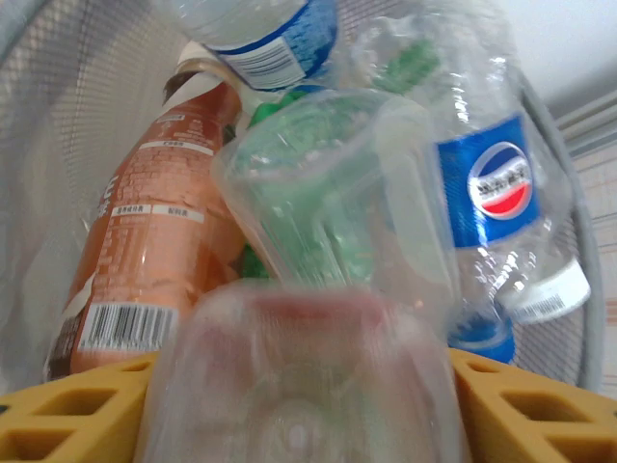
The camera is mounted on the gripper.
What is the lateral distance, with direction, from the gripper tips to the blue label seen at (482, 184)?
Answer: 2.5 in right
Describe the move, relative to the hand, that would put the fingertips at the brown-labelled bottle seen at (146, 261).
Answer: 2.1 in left, then 0.3 in up, then 1.4 in forward
What about the red label seen at (316, 306), within 3 in of the jaw tips? Write 1 for yes and 0 for no.
Answer: 1
